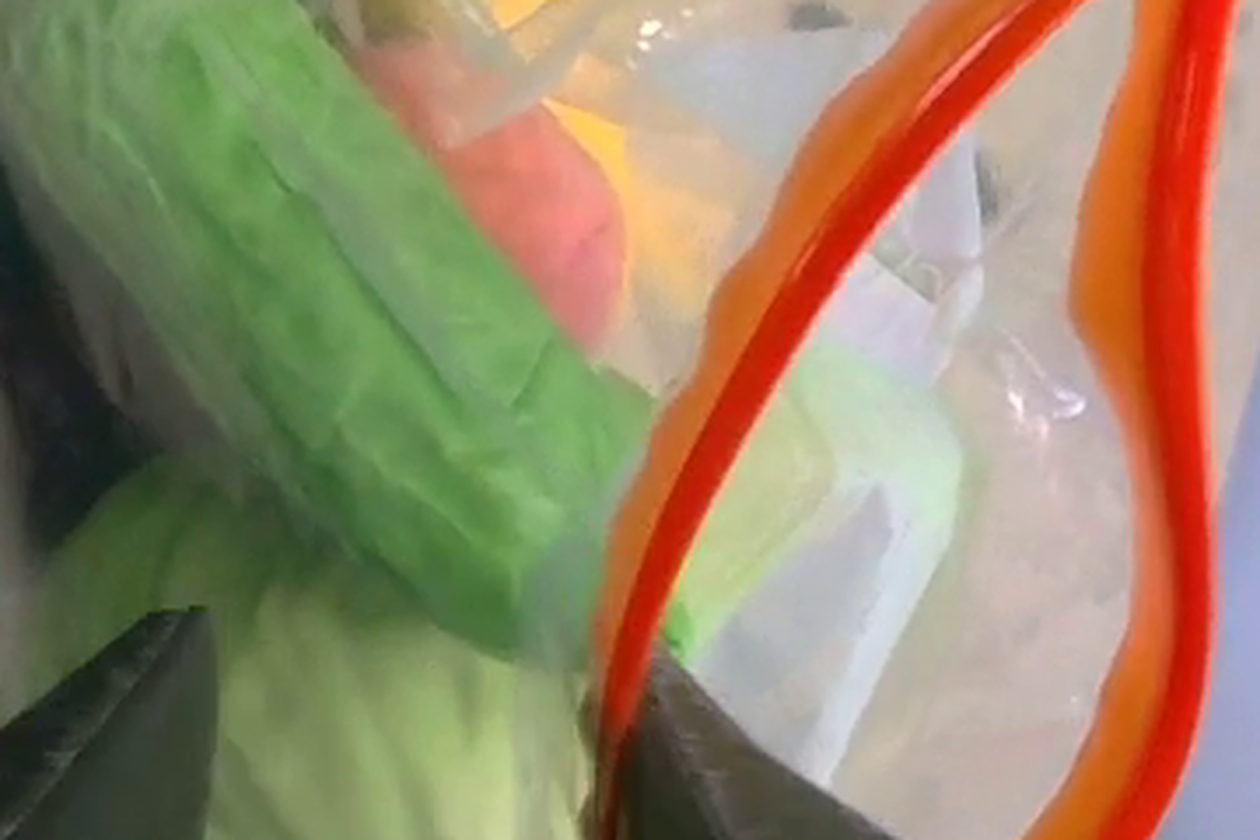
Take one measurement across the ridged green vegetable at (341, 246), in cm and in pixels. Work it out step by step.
Physical size ≈ 4.4 cm
Edge pixels: (183, 386), (433, 167)
Apparent size = √((433 - 183)² + (386 - 167)²) = 332 px
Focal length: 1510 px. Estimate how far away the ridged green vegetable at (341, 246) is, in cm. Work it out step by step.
Depth = focal length × physical size / apparent size = 1510 × 4.4 / 332 = 20.0 cm
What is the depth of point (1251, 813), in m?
0.800
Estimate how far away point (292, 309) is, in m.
0.188
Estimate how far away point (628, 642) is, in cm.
12.5
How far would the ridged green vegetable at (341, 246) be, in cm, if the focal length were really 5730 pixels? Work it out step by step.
Depth = focal length × physical size / apparent size = 5730 × 4.4 / 332 = 75.9 cm
